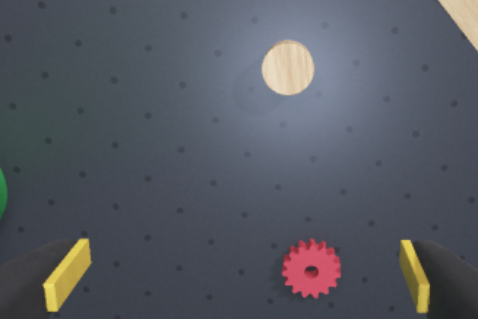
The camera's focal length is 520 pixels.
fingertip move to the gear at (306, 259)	Right: 2.1 cm; down: 15.3 cm; forward: 25.4 cm.
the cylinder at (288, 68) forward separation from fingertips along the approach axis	24.5 cm.
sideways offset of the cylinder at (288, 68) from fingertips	Right: 0.7 cm.
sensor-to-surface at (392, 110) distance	37.5 cm.
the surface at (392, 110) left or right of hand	Right.
